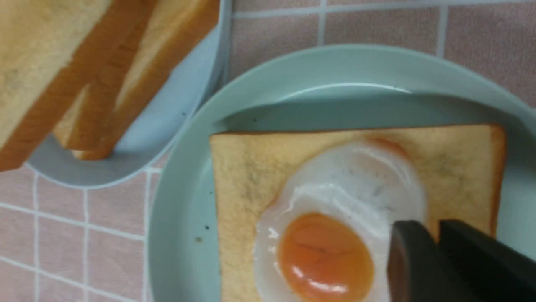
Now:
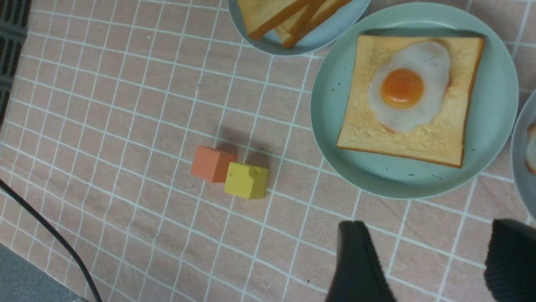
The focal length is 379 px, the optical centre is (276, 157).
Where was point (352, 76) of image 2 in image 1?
[218, 225]
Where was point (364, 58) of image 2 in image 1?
[233, 185]
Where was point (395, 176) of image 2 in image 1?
out of view
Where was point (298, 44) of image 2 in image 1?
[119, 149]
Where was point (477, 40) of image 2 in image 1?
[487, 130]
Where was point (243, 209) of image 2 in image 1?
out of view
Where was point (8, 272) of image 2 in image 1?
out of view
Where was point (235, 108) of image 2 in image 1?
[52, 272]
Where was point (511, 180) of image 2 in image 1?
out of view
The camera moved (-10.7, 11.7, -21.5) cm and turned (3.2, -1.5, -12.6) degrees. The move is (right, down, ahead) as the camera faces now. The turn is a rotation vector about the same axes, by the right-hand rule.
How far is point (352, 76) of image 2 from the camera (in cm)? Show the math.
Match in image 1: (218, 225)
Lens distortion: small
Without the rotation = (218, 225) rotated by (-3.2, 1.5, 12.6) degrees = (212, 233)
Parallax in y = 233 - 76 = 157 px
Pixels from centre = 233 - 157 = 76 px
Depth = (focal length * move down - pixels from centre * move ahead) / parallax = (379 * 11.7 - 76 * (-21.5)) / 157 = (4434.3 - (-1634)) / 157 = 6068.3 / 157 = 38.7 cm
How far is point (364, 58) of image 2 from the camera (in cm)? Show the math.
Match in image 1: (233, 185)
Lens distortion: small
Without the rotation = (233, 185) rotated by (-3.2, 1.5, 12.6) degrees = (235, 197)
Parallax in y = 197 - 58 = 139 px
Pixels from centre = 197 - 157 = 40 px
Depth = (focal length * move down - pixels from centre * move ahead) / parallax = (379 * 11.7 - 40 * (-21.5)) / 139 = (4434.3 - (-860)) / 139 = 5294.3 / 139 = 38.1 cm
